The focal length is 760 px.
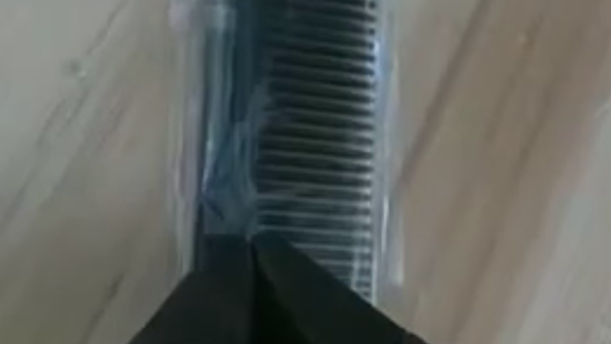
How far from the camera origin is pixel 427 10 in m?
0.14

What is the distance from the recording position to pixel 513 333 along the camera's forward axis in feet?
0.45

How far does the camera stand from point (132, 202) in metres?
0.11

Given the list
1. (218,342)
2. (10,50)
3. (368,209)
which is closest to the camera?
(218,342)

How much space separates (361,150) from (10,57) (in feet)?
0.19

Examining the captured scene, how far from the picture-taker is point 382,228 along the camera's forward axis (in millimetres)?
129

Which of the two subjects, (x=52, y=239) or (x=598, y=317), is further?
(x=598, y=317)

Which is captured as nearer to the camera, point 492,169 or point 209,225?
point 209,225

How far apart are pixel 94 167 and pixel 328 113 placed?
3.9 centimetres

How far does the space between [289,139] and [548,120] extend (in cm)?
5.3

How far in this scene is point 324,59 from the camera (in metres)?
0.13

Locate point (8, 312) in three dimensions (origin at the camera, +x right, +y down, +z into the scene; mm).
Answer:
(-42, 20, 102)

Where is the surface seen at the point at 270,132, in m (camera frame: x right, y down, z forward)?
(-0.006, -0.006, 0.121)

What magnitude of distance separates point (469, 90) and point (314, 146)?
0.109 feet

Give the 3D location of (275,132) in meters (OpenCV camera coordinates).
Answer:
(-0.005, -0.006, 0.121)

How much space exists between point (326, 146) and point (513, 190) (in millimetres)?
38

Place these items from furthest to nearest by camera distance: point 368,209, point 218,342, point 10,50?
point 368,209 → point 10,50 → point 218,342

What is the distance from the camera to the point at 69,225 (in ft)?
0.35

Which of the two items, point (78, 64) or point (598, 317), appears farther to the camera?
point (598, 317)

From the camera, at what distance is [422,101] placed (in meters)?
0.14

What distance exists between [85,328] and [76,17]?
4.6 cm

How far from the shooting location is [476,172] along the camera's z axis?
5.45 inches

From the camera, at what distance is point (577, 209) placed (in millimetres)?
147
